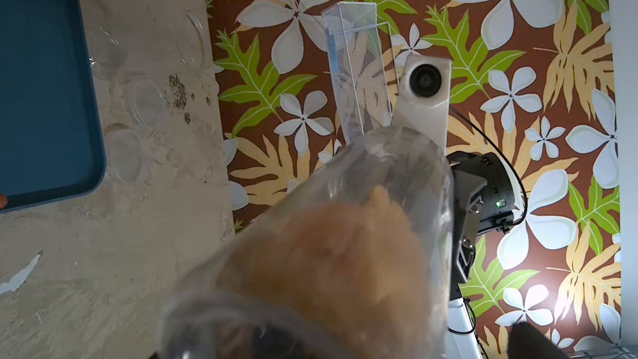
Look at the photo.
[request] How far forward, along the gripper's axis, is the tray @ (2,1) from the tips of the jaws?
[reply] 226 millimeters forward.
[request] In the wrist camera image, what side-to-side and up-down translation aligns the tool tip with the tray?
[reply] Adjust 301 millimeters left and 90 millimeters up.
